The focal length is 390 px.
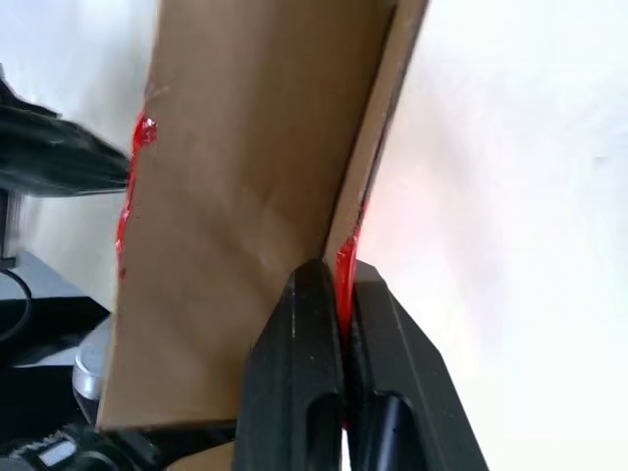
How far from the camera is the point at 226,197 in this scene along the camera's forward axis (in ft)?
0.335

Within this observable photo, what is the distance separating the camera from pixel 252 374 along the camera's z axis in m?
0.061

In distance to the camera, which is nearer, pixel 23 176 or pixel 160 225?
pixel 160 225

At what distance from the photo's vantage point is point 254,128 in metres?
0.102

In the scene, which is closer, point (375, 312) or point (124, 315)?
point (375, 312)

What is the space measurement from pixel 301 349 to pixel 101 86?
0.865 feet

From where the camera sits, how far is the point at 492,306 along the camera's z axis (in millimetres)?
164

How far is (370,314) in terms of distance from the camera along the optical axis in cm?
6.7

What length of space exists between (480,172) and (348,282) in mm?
117

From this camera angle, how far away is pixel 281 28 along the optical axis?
98mm

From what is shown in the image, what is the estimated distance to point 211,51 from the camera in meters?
0.091

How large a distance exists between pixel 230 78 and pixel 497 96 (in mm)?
116

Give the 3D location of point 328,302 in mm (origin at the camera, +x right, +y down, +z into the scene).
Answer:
(4, 12, 70)

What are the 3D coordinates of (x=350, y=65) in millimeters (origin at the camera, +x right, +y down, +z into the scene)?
(13, -47, 106)

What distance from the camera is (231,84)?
95 millimetres

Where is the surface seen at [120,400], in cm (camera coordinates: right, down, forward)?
(-4.7, 4.2, 9.8)

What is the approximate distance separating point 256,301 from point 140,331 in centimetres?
3.1

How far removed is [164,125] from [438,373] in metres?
0.078

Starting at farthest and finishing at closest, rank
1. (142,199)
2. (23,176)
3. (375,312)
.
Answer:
(23,176) → (142,199) → (375,312)

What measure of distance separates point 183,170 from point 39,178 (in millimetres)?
74

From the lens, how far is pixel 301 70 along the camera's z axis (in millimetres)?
103

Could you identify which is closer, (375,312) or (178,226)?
(375,312)

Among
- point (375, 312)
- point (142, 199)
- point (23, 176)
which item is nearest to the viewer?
point (375, 312)
